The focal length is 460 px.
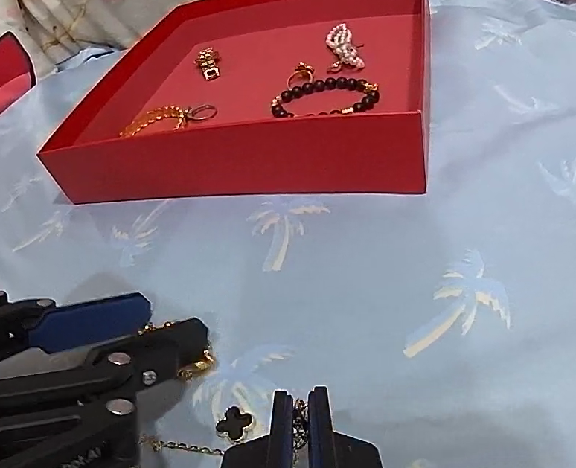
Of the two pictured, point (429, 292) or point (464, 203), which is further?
point (464, 203)

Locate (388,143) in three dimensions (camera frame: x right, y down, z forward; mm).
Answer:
(46, -43, 209)

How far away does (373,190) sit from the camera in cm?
23.4

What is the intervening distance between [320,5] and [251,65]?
0.09m

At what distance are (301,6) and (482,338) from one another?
0.35 m

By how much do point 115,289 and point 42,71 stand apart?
0.50 meters

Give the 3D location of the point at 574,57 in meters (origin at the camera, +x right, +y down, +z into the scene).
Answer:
(0.208, -0.138, 0.277)

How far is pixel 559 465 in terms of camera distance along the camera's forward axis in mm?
116

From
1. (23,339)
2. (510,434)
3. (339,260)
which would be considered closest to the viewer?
(510,434)

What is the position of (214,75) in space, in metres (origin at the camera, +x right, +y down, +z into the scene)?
(-0.063, -0.137, 0.377)

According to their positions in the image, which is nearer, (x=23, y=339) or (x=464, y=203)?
(x=23, y=339)

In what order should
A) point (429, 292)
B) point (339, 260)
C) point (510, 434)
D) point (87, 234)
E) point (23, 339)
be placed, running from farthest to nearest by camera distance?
1. point (87, 234)
2. point (339, 260)
3. point (429, 292)
4. point (23, 339)
5. point (510, 434)

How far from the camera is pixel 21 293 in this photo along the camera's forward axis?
245 millimetres

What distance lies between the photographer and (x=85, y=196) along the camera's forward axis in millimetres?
297

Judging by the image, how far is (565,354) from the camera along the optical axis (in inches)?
5.68

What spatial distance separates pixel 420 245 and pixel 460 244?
0.061ft

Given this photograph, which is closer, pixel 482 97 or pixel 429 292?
pixel 429 292

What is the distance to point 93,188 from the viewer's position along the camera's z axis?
0.29 metres

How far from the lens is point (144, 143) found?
0.804 feet

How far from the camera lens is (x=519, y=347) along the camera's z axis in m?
0.15

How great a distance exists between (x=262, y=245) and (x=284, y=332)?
55mm

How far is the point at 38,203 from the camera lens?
1.068 ft

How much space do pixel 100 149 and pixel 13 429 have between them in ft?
0.65
